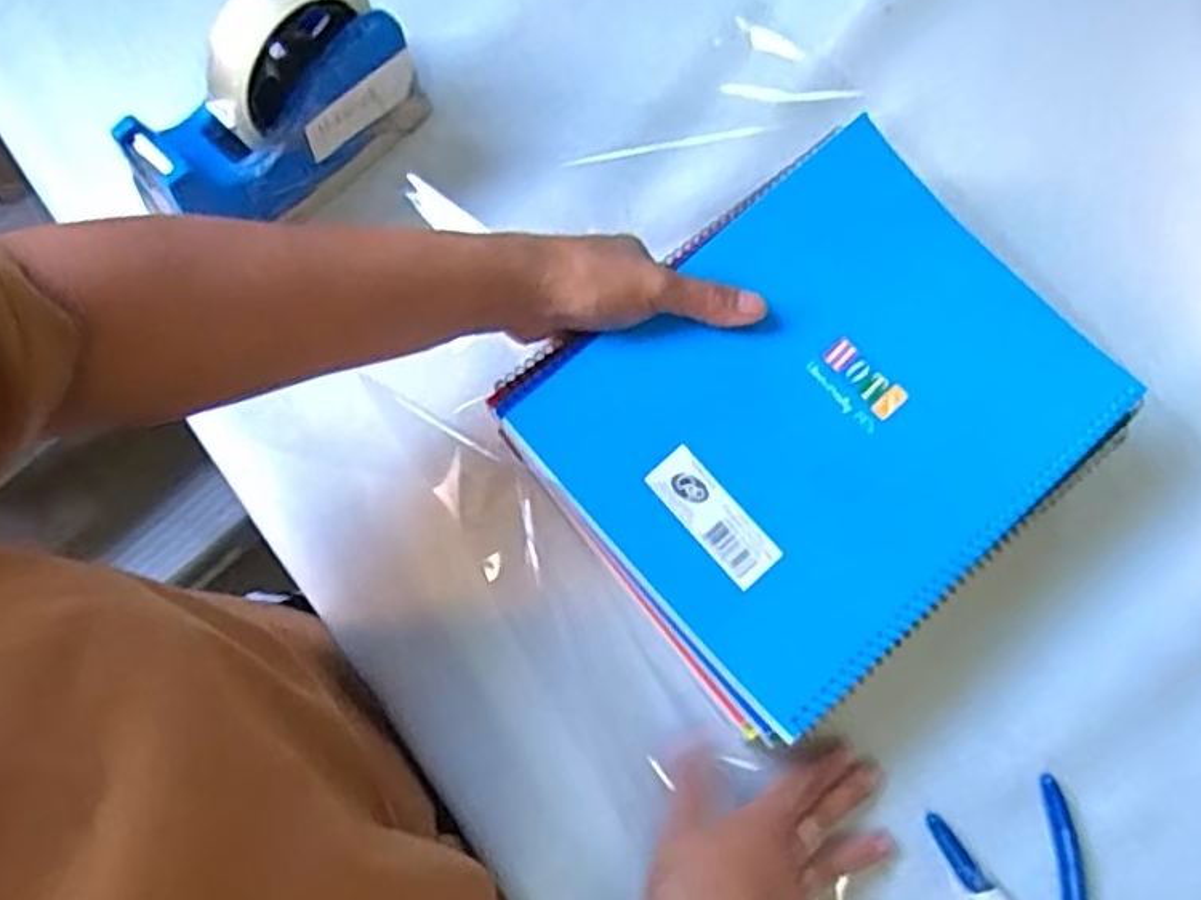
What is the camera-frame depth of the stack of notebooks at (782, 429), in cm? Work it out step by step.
Edge pixels: (624, 582), (1009, 267)
Physical size across the line of sight ≈ 24.1 cm
Size in the image = √((1009 − 624)² + (582 − 267)²) = 497 px
Focal length ≈ 920 px
Distance from the camera = focal length × physical size ÷ size in the image = 920 × 24.1 ÷ 497 = 44.6 cm
